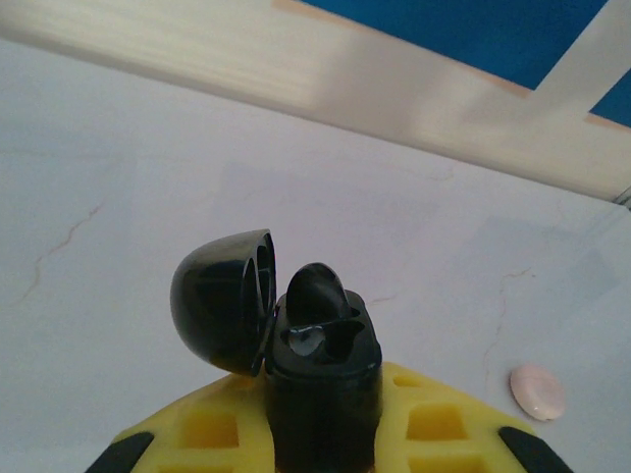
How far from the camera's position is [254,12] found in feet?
1.53

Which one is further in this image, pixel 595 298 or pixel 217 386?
pixel 595 298

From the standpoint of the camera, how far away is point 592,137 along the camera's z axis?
2.259ft

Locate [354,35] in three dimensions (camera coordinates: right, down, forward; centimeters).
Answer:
(4.9, -25.3, 50.1)

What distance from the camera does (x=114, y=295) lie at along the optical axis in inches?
11.14

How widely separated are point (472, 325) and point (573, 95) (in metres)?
0.45

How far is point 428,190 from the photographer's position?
54.2 centimetres

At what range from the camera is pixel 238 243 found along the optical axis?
78mm

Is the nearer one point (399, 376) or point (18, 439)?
point (399, 376)

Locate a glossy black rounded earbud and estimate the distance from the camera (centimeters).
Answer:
[319,290], 8.2 centimeters

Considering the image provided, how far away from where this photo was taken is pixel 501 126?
642mm

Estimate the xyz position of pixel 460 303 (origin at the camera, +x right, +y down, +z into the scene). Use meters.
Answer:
(0.150, 0.069, 0.413)

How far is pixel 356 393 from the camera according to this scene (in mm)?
60

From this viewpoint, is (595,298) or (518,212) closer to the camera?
(595,298)

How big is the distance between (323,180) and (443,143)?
0.28m

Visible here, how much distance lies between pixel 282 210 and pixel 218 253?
0.34m

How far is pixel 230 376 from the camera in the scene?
0.254 feet

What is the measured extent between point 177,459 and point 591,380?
48.2 cm
